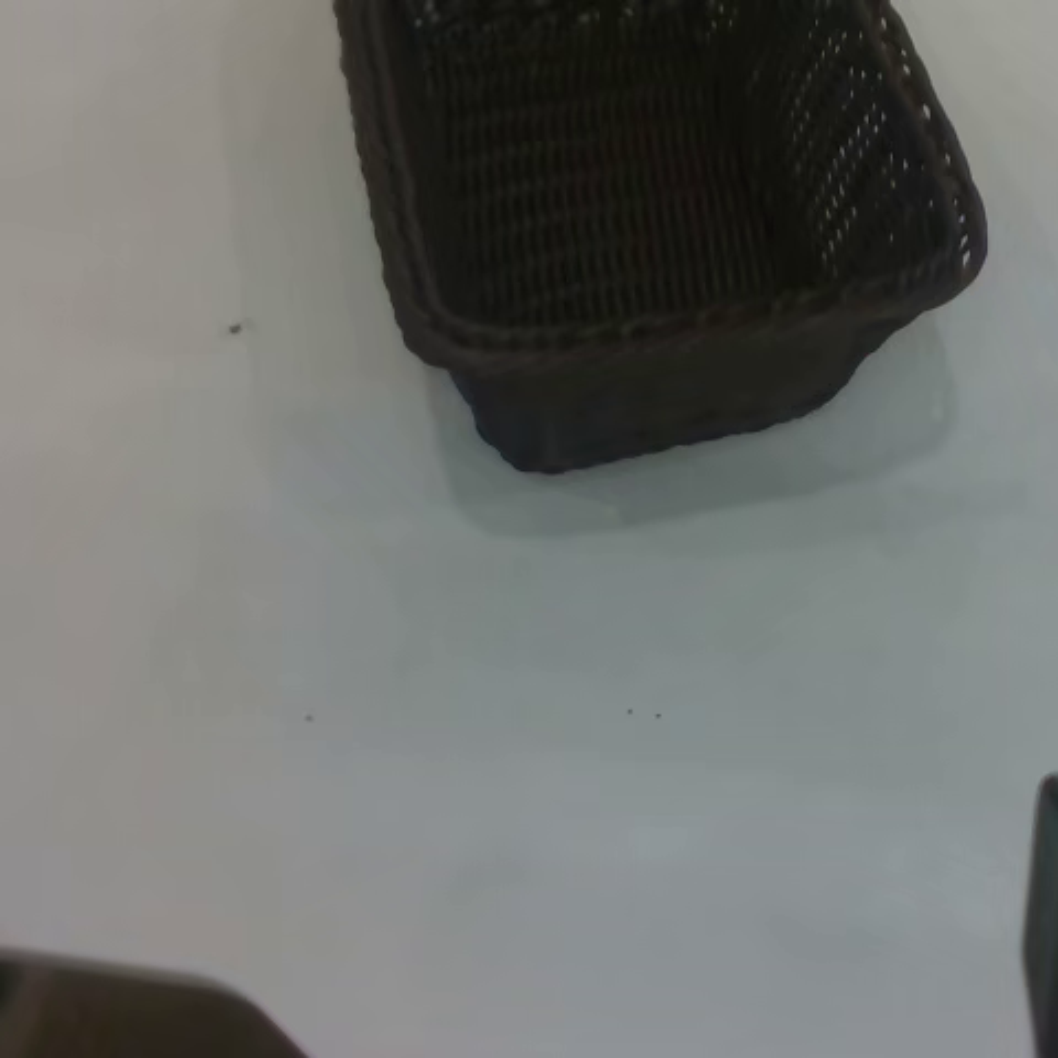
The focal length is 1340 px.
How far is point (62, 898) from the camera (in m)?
0.424
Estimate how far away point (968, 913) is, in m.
0.434
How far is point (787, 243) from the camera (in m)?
0.562
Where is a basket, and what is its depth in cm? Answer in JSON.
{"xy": [660, 221], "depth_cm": 57.2}
